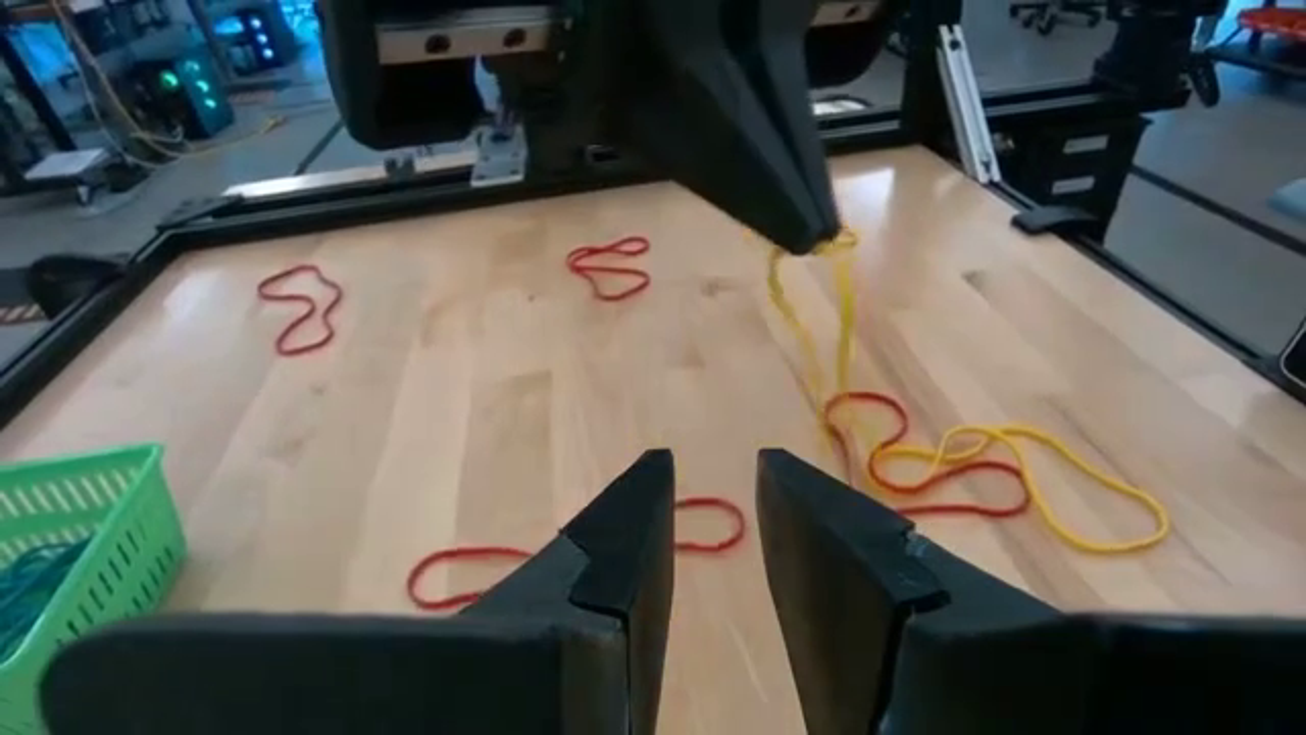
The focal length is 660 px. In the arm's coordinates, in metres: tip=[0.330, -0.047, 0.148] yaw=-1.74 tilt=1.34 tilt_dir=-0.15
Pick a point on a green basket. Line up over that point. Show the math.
Green basket: pixel (84, 497)
Where the gripper would land: below the picture
Error right in the picture ≈ -0.284 m
Error up in the picture ≈ 0.135 m
Picture right, in the arm's axes = (cos(yaw), sin(yaw)) = (cos(-1.74), sin(-1.74)) = (-0.168, -0.986)
Picture up, in the arm's axes = (-sin(yaw), cos(yaw)) = (0.986, -0.168)
Move = error right · picture right + error up · picture up = -0.284 · (-0.168, -0.986) + 0.135 · (0.986, -0.168) = (0.181, 0.257) m
Target = tip + move = (0.330, -0.047) + (0.181, 0.257) = (0.511, 0.210) m
Length of the move = √(0.181² + 0.257²) = 0.314 m
Lined up already (within 0.02 m)? 0.314 ≥ 0.02, so no
